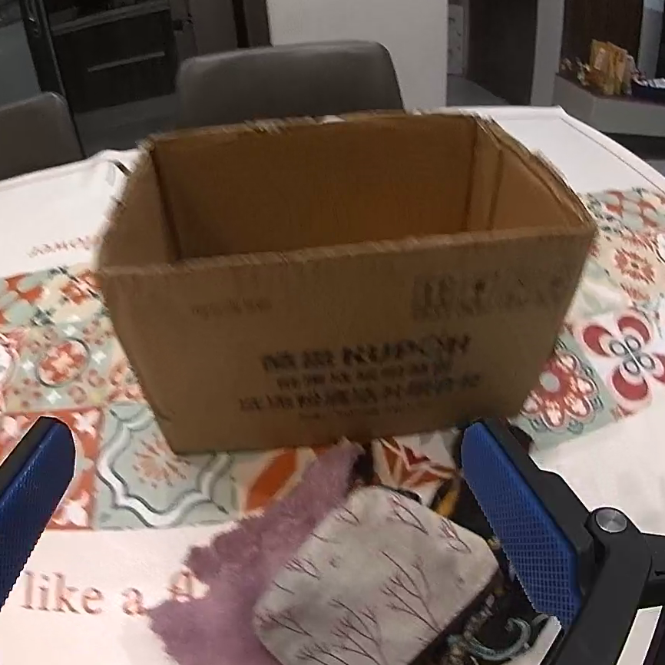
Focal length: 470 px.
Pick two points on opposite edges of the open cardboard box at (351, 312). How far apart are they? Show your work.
Real size ~ 20.7 cm
Edges: (333, 116), (364, 440)
Apparent size = sqrt((364 - 333)**2 + (440 - 116)**2) = 325 px
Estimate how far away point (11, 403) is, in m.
0.333
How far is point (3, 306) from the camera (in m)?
0.432
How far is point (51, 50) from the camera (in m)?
1.343
